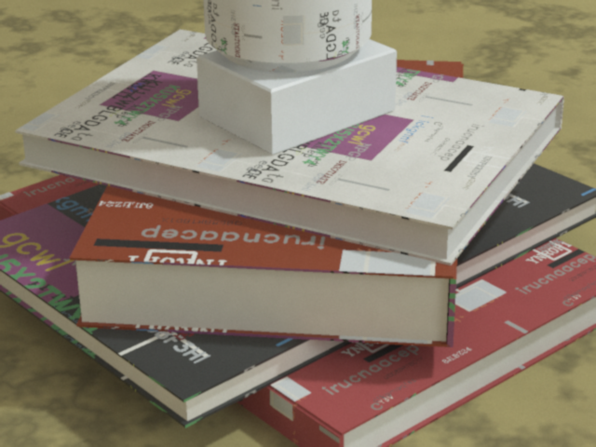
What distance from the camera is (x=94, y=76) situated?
0.744 meters

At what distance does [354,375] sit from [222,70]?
12.3cm

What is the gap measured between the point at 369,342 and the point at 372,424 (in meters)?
0.029

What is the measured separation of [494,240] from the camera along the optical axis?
1.716ft

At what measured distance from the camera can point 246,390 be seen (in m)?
0.456

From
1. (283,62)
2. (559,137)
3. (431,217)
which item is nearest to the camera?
(431,217)

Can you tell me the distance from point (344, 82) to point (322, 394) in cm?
11.9

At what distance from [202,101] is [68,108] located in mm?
55

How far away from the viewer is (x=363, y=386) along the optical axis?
0.459 meters

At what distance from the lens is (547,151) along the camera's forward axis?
0.655 meters

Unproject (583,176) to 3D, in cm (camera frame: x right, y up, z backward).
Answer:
(13.1, 2.2, -63.1)

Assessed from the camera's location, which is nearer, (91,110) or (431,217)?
(431,217)

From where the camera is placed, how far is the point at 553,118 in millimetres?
540

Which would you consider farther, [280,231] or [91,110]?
[91,110]

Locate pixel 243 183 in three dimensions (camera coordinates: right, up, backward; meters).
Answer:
(-0.019, 0.014, -0.479)

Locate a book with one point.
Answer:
(320, 184)

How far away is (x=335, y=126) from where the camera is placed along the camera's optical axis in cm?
50.9

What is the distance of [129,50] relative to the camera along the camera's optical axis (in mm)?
778
